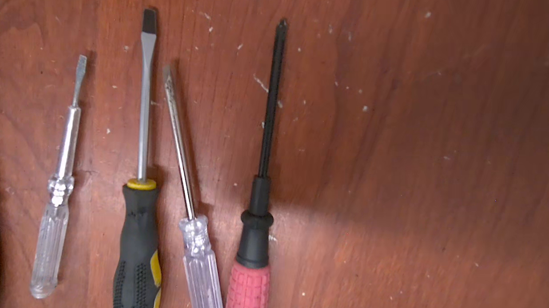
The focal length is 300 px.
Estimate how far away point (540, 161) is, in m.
0.140
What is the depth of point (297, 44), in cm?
13.5
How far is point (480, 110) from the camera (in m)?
0.136
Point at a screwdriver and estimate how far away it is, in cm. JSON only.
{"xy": [250, 269], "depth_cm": 15.0}
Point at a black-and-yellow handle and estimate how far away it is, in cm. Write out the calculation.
Location: (135, 280)
Edges: (119, 260), (159, 261)
Span in pixels = √((159 − 119)² + (261 − 260)²) = 40 px
Actual span ≈ 2.0 cm
Depth = focal length × actual span / span in pixels = 300 × 2.0 / 40 = 15.0 cm
